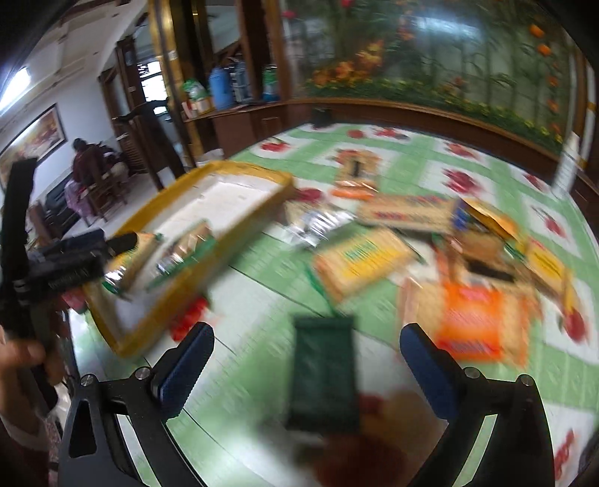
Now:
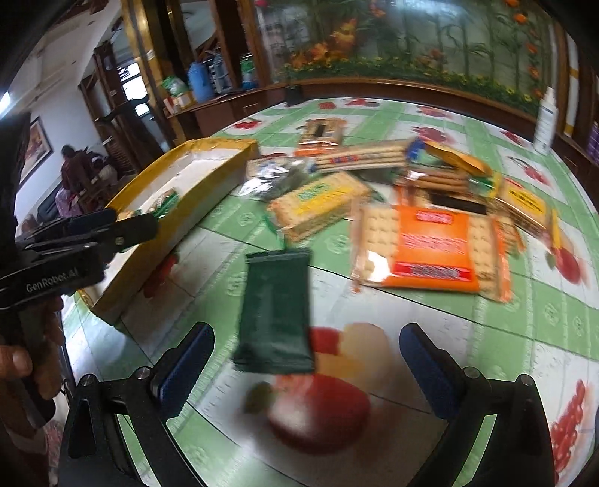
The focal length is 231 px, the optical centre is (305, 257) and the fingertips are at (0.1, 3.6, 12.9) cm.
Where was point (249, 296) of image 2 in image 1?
[299, 362]
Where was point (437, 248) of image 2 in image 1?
[474, 326]
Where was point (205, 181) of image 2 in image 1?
[242, 223]
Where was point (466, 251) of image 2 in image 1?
[496, 328]
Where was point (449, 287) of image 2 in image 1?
[479, 358]
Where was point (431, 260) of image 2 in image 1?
[468, 336]
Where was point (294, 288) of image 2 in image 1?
[344, 357]
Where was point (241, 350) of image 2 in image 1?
[292, 414]
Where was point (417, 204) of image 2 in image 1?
[457, 274]
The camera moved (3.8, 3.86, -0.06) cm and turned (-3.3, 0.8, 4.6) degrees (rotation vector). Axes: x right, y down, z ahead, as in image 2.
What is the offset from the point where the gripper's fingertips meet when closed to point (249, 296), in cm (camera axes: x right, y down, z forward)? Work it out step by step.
Same point in image 1: (299, 362)
Lens distortion: small
Without the rotation = (299, 362) rotated by (3.3, -0.8, -4.6) degrees = (304, 347)
Parallax in x = 304 − 249 = 55 px
Pixels from centre = 304 − 305 = -1 px
Depth = (focal length × move right − pixels from centre × move ahead) ÷ parallax = (231 × 3.8 − (-1) × (-0.06)) ÷ 55 = (877.8 − 0.06) ÷ 55 = 877.74 ÷ 55 = 16.0 cm
Right of the camera ≈ -4.0 cm
Down from the camera ≈ 2.8 cm
Offset = (right, down, depth) − fingertips = (-4.0, 2.8, 16.0) − (0.1, 3.6, 12.9) = (-4.1, -0.8, 3.1) cm
Would the fingertips close on that exact spot? no
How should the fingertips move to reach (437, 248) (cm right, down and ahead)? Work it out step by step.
Same point in image 1: (474, 326)
Lens distortion: too large to triangulate
Depth by eye ≈ 13.6 cm
Right of the camera ≈ 8.8 cm
Down from the camera ≈ -0.6 cm
Offset = (right, down, depth) − fingertips = (8.8, -0.6, 13.6) − (0.1, 3.6, 12.9) = (8.7, -4.2, 0.7) cm
Would the fingertips close on that exact spot? no
